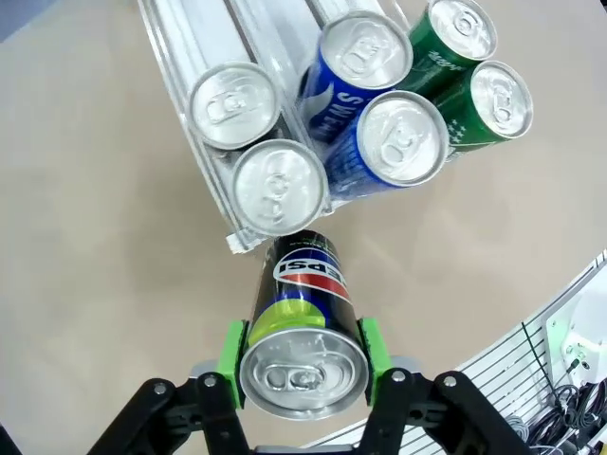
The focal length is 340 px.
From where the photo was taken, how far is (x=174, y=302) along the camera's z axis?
30.2cm

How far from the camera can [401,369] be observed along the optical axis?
4.18 inches

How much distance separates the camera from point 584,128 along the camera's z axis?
34.5 centimetres

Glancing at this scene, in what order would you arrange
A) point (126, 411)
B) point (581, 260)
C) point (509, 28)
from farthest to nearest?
point (581, 260) > point (509, 28) > point (126, 411)

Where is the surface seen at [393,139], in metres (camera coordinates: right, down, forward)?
(0.046, -0.047, 0.171)

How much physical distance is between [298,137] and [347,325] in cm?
21.1

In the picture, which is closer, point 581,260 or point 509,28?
point 509,28

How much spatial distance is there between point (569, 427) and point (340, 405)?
2.601 feet

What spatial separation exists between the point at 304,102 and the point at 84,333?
30.9cm

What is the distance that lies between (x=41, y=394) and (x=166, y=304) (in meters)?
0.23

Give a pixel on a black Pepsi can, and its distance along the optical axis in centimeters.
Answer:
(303,279), 14.6 centimeters

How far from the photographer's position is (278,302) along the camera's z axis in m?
0.13

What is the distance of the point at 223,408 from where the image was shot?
0.291ft

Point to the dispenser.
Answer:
(203,159)

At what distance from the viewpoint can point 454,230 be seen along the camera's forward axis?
1.075 feet

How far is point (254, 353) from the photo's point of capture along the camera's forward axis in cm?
11.5

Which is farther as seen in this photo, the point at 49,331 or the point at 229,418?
the point at 49,331

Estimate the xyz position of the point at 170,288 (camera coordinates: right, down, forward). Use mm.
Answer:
(-126, 55, 301)

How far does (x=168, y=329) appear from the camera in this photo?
302 millimetres
